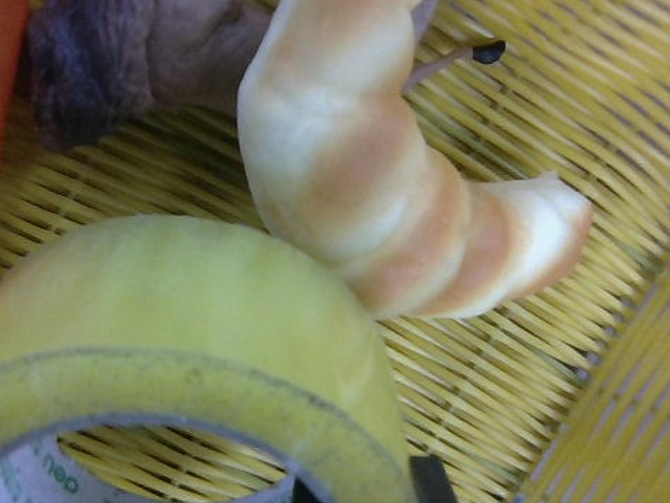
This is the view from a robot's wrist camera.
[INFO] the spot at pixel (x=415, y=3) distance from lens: 0.15 m
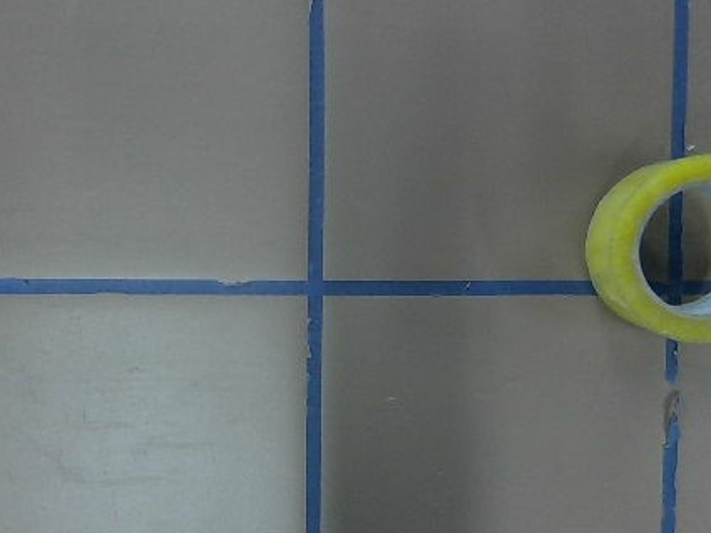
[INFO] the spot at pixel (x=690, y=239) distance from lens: 0.54 m
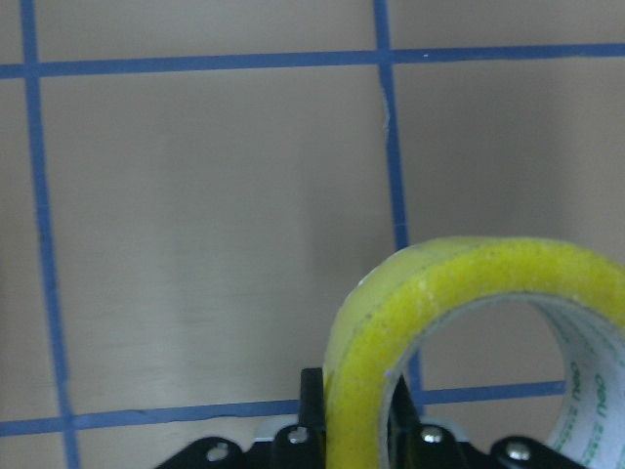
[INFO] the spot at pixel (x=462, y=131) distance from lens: 0.32 m
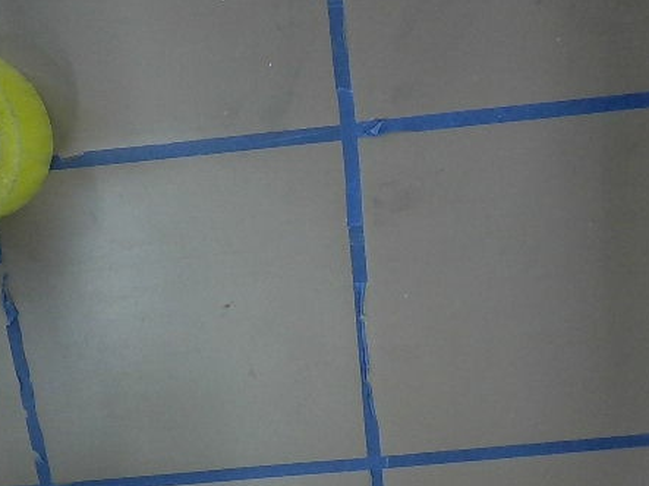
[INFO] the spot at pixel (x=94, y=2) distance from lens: 0.43 m
